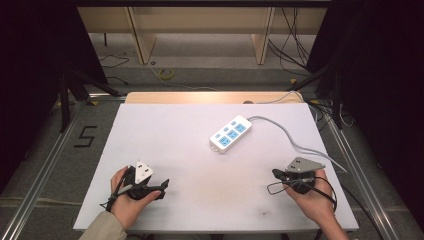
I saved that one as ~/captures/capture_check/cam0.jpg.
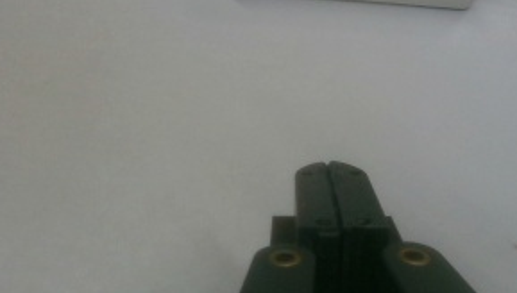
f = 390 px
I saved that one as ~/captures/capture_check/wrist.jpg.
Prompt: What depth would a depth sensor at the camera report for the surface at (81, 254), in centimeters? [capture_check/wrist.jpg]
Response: 15.4

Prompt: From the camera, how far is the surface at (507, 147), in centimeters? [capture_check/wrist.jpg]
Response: 19.2

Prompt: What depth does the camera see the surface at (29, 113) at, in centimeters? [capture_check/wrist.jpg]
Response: 19.3

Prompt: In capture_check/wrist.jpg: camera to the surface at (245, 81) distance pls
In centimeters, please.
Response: 21.0

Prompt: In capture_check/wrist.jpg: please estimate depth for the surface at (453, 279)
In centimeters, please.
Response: 6.2

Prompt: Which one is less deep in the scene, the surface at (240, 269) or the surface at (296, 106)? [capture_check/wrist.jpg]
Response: surface at (240, 269)

